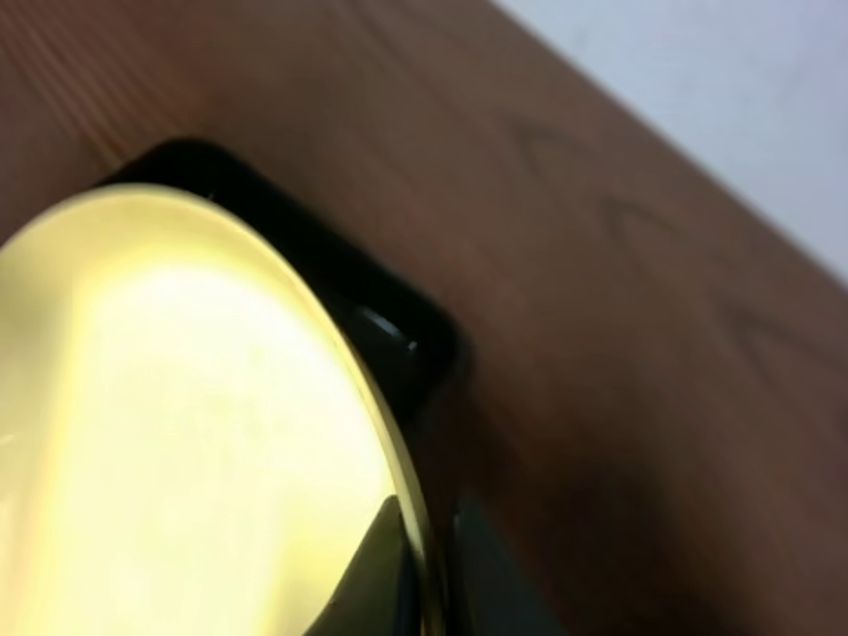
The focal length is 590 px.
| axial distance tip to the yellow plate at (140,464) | 3.5 centimetres |
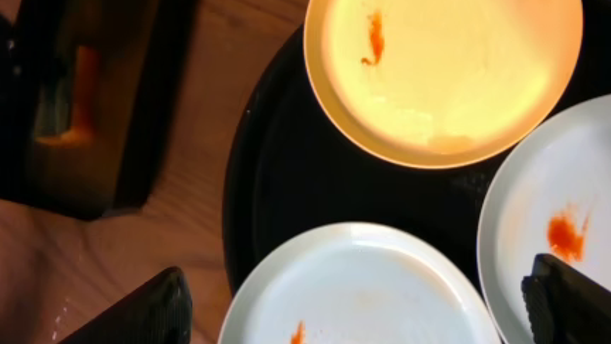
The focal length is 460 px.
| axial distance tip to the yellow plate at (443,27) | 24.8 centimetres |
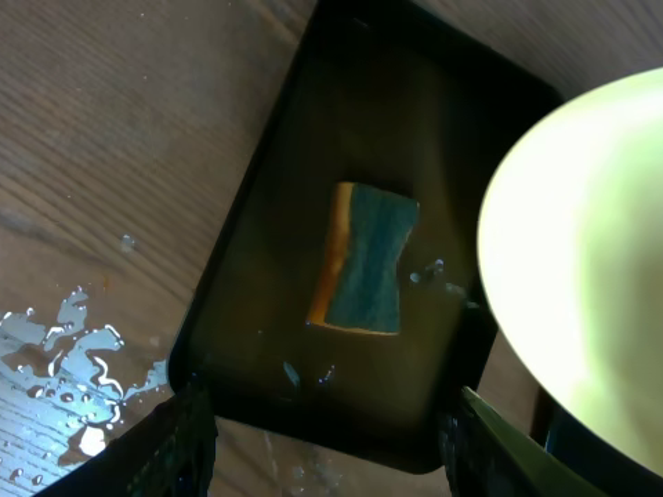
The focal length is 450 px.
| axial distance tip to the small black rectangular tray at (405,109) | 25.2 centimetres |
